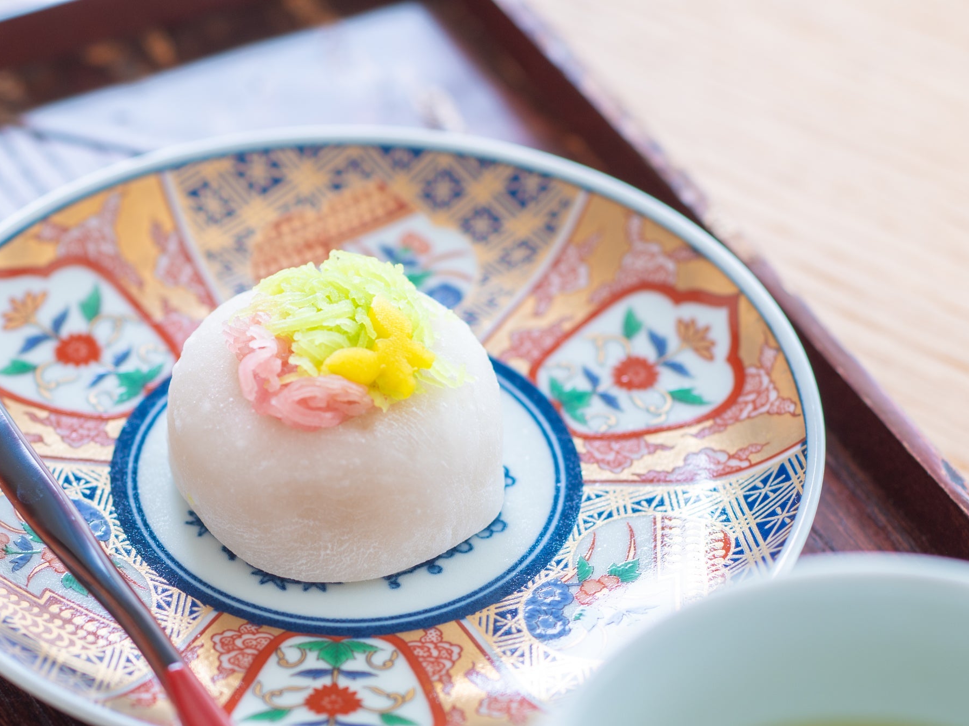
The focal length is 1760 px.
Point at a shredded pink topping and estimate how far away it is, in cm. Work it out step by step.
Location: (293, 393)
Edge pixels: (222, 331), (344, 419)
Span in pixels = sqrt((344 - 222)**2 + (419 - 331)**2) = 150 px
True span ~ 2.3 cm
Depth = focal length * true span / span in pixels = 1760 * 2.3 / 150 = 27.0 cm
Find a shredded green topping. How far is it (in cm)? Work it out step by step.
Location: (339, 304)
Edge pixels: (254, 307), (445, 309)
Span in pixels = sqrt((445 - 254)**2 + (309 - 307)**2) = 191 px
True span ~ 3.0 cm
Depth = focal length * true span / span in pixels = 1760 * 3.0 / 191 = 27.6 cm
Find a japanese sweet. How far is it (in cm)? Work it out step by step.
Location: (336, 423)
Edge pixels: (170, 381), (501, 469)
Span in pixels = sqrt((501 - 170)**2 + (469 - 381)**2) = 342 px
True span ~ 5.4 cm
Depth = focal length * true span / span in pixels = 1760 * 5.4 / 342 = 27.8 cm
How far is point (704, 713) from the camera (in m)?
0.213
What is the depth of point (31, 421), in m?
0.294
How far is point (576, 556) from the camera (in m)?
0.283
